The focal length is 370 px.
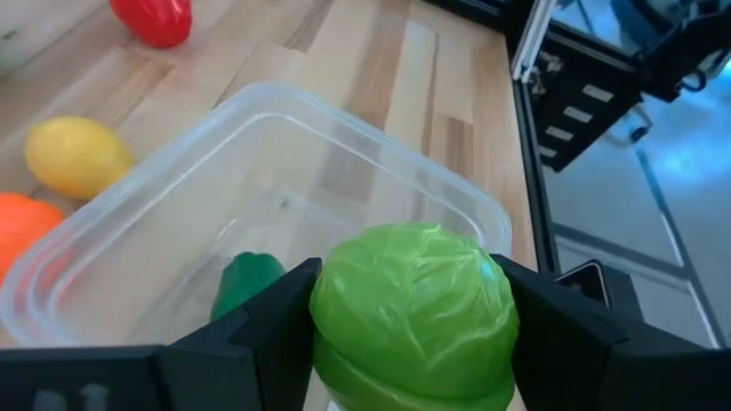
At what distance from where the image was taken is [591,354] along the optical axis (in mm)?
60

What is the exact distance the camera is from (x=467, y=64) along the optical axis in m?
0.44

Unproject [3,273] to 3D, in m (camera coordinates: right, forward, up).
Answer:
(-0.152, 0.153, -0.027)

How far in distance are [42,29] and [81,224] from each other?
0.791ft

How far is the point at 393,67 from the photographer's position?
1.270 ft

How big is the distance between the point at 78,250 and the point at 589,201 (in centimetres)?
210.3

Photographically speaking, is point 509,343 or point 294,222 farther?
point 294,222

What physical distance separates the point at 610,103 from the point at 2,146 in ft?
2.29

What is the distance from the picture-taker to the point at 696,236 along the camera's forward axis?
6.438ft

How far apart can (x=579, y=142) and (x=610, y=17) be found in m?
2.60

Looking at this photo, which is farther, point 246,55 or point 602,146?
point 602,146

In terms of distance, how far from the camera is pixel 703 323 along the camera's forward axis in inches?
62.91

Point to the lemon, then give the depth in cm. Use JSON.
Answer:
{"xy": [75, 158], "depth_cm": 18.5}

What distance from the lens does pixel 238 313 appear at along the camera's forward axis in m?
0.07

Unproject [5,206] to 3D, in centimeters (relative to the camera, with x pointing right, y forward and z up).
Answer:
(-16.4, 16.5, 0.1)

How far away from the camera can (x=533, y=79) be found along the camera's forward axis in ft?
1.85

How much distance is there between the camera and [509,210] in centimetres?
31.5

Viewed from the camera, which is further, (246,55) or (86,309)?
(246,55)

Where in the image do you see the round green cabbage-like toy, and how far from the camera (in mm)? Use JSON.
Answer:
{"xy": [414, 307], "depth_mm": 72}
